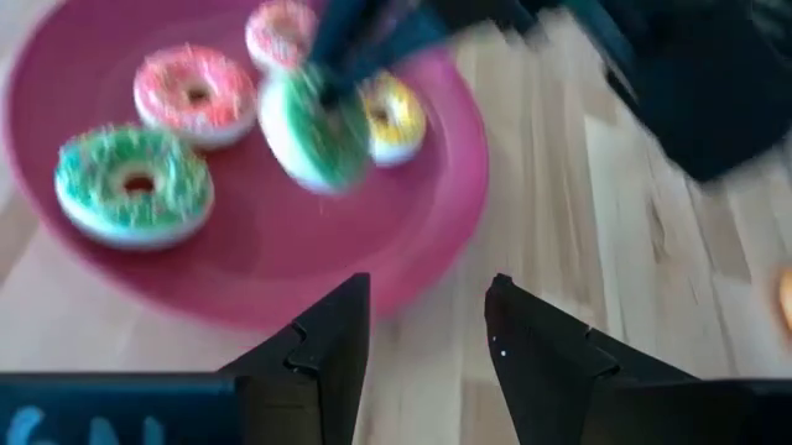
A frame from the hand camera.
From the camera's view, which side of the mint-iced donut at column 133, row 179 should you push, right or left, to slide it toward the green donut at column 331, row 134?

left

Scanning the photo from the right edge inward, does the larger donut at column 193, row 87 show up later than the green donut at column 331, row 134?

yes

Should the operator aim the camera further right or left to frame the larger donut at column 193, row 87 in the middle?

left

